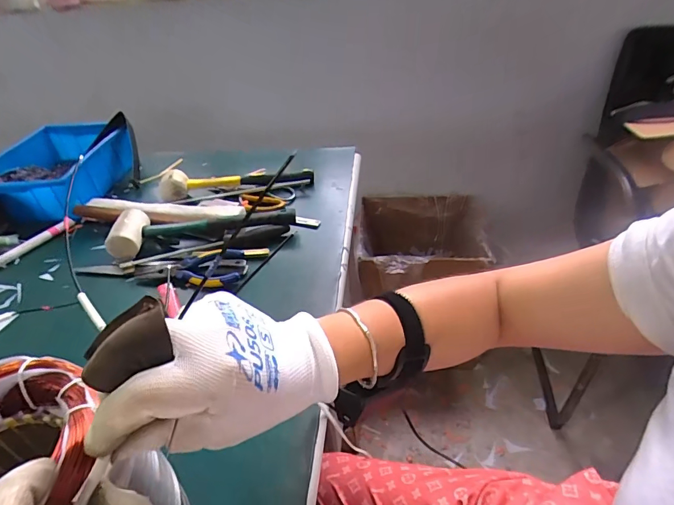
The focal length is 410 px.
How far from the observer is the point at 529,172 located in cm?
158.7

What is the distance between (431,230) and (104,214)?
1.058 metres

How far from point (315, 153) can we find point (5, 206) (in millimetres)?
580

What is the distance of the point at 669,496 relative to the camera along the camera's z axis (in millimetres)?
219

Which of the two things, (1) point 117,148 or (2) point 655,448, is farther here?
(1) point 117,148

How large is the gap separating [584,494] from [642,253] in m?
0.319

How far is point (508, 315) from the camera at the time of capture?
355 mm

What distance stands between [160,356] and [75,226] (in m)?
0.666

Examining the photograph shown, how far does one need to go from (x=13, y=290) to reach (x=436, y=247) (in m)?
1.230

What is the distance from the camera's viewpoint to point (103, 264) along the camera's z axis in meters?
0.635

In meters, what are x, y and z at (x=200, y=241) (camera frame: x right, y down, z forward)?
(-0.225, -0.017, 0.668)

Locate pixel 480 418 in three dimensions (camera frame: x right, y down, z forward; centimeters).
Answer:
(42.1, 48.8, 119.7)

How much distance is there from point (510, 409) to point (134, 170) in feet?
3.936

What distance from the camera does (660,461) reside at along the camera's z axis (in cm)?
23.5

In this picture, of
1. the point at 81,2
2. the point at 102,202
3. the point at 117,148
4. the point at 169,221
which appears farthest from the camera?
the point at 81,2

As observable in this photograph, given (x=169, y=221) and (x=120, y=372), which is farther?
(x=169, y=221)

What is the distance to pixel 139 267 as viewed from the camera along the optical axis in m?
0.610

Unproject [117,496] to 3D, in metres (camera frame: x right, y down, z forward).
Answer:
(-0.106, 0.117, 0.196)

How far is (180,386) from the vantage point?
187 millimetres

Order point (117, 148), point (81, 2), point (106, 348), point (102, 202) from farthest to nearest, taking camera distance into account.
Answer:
point (81, 2)
point (117, 148)
point (102, 202)
point (106, 348)

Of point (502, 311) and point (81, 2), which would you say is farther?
point (81, 2)

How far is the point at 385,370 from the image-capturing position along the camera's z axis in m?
0.312

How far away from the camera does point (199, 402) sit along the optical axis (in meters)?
0.191
